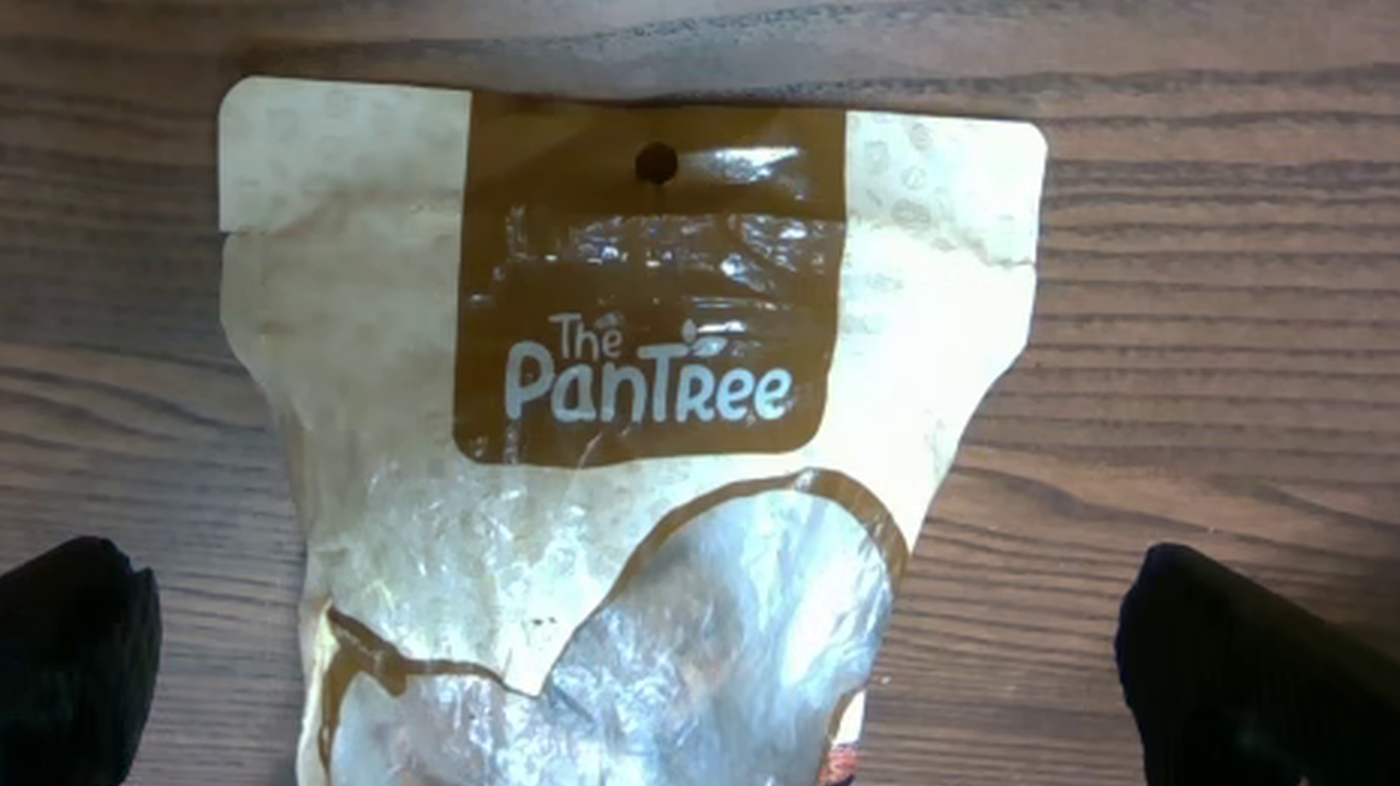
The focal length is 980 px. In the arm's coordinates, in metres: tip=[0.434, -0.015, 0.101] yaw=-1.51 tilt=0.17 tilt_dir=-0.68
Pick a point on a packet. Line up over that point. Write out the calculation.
Packet: pixel (624, 329)
Going straight down, the gripper lands at: (548, 296)
Error right in the picture: about 0.013 m
Error up in the picture: about -0.006 m
Picture right, in the arm's axes = (cos(yaw), sin(yaw)) = (cos(-1.51), sin(-1.51)) = (0.061, -0.998)
Picture up, in the arm's axes = (-sin(yaw), cos(yaw)) = (0.998, 0.061)
Move = error right * picture right + error up * picture up = 0.013 * (0.061, -0.998) + (-0.006) * (0.998, 0.061) = (-0.005, -0.013) m
Target = tip + move = (0.434, -0.015) + (-0.005, -0.013) = (0.429, -0.028) m
Distance to move = sqrt((-0.005)^2 + (-0.013)^2) = 0.014 m
Already lined up (within 0.02 m)? 0.014 < 0.02, so yes
